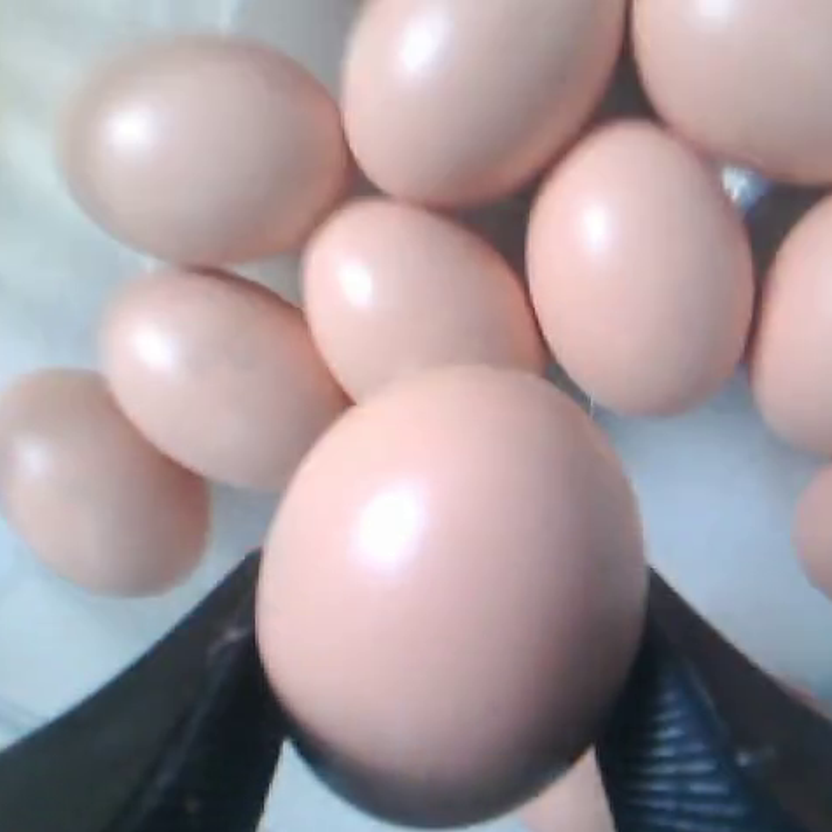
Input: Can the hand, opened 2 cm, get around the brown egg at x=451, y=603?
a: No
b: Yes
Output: a
